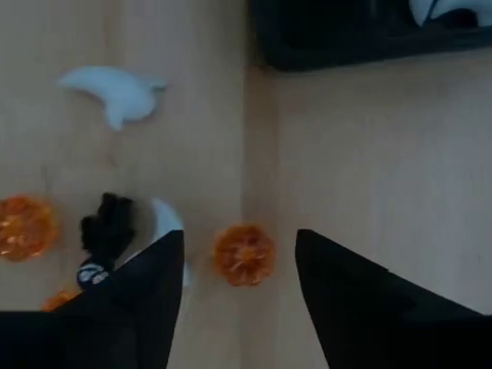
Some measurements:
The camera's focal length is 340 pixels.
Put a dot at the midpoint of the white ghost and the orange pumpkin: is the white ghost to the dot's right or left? Left
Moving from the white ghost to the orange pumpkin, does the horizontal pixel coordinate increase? Yes
